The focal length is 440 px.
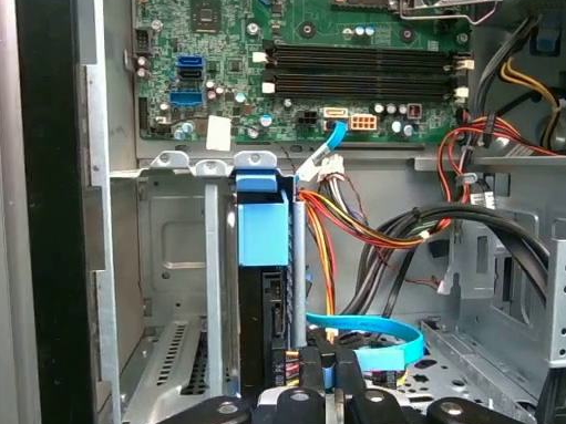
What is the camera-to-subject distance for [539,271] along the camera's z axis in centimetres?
23.5

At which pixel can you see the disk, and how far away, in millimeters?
[264,236], 186 millimeters

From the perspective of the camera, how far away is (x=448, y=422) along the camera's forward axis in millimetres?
100

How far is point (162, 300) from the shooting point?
0.341 meters

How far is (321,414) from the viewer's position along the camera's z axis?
0.107 meters

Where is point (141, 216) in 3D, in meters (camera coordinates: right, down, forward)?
(-0.107, 0.003, 0.334)

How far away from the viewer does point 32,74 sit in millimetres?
153

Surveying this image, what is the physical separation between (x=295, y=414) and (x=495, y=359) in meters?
0.249

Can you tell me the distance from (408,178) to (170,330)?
21.4cm

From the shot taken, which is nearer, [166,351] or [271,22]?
[166,351]

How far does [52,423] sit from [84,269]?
2.39 inches

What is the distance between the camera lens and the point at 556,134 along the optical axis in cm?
34.6

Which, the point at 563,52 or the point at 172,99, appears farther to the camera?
the point at 563,52

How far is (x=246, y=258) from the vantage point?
186 mm

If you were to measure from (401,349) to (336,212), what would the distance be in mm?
121

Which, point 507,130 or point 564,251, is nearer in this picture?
point 564,251

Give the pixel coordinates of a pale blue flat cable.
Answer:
(383,358)

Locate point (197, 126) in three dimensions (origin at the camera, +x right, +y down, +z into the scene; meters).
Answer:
(-0.060, -0.061, 0.312)

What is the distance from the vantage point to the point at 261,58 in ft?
0.969
